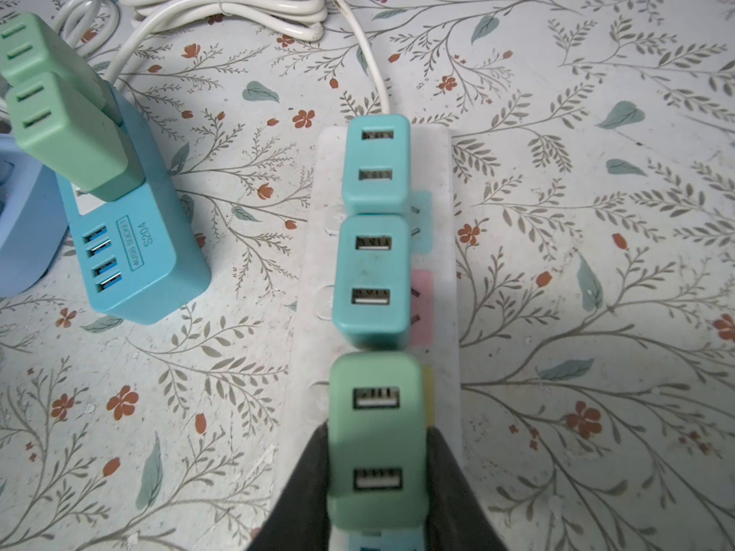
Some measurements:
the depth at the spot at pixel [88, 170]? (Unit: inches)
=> 6.3
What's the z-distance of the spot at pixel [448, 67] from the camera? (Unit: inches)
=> 8.9
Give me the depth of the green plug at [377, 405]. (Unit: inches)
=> 3.2
